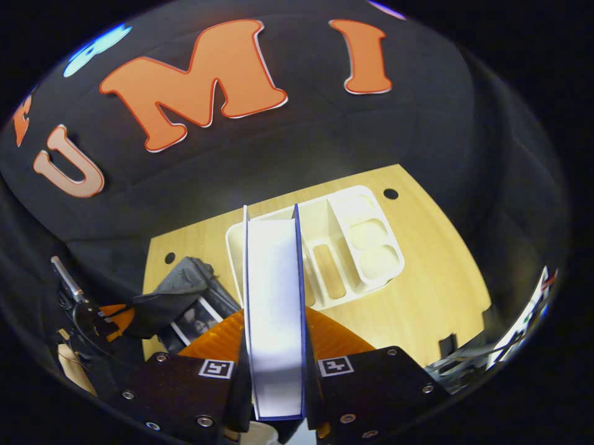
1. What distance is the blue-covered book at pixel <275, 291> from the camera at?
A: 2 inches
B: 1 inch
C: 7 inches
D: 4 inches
D
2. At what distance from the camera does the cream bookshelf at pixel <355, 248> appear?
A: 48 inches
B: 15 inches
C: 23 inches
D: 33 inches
B
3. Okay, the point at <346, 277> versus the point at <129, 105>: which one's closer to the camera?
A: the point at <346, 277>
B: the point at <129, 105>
B
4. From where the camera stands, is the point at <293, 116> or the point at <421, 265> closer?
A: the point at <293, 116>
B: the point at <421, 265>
A
